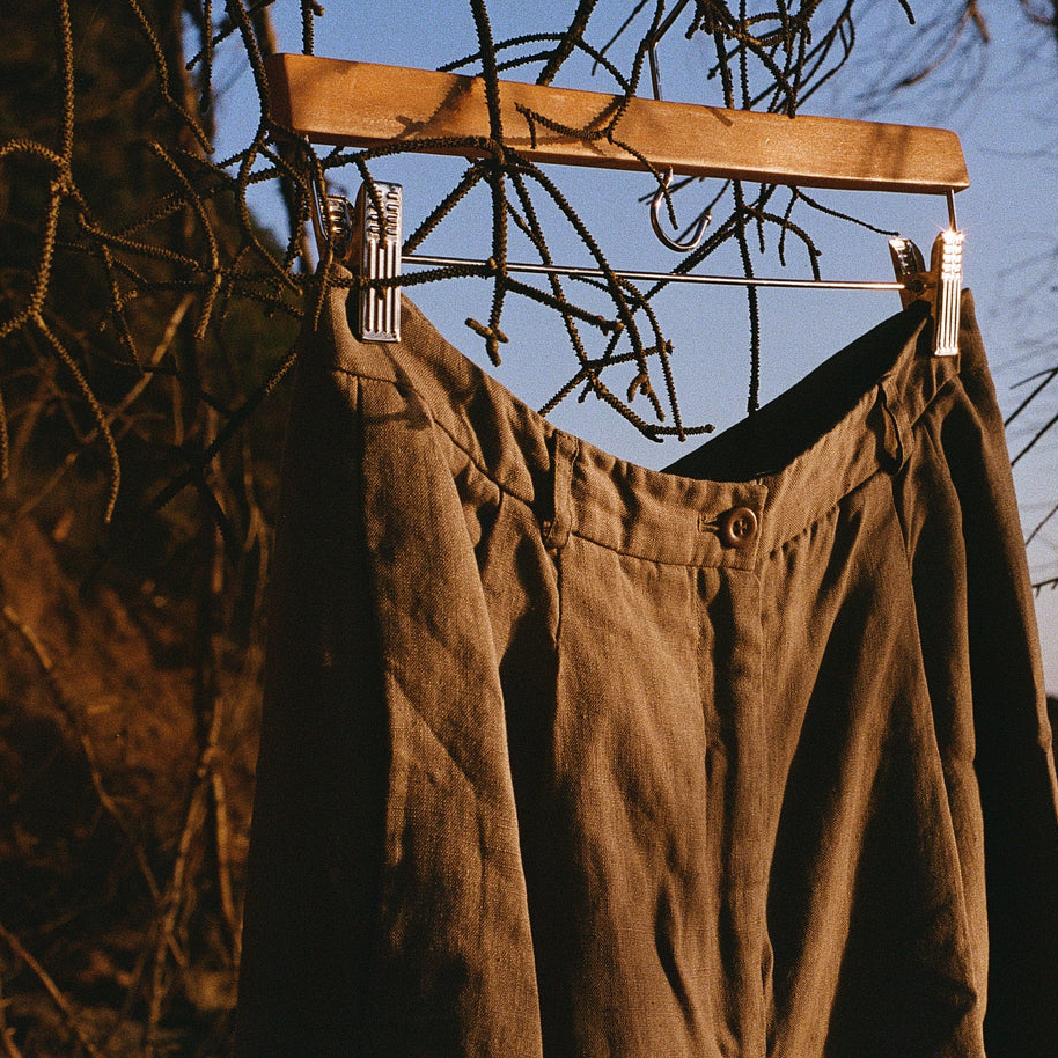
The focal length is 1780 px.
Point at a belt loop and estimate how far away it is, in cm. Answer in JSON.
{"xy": [559, 491], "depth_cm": 81.1}
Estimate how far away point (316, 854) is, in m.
0.71
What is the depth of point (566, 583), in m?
0.81
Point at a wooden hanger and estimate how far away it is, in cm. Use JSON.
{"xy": [629, 148], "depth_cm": 87.2}
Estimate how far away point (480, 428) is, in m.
0.79
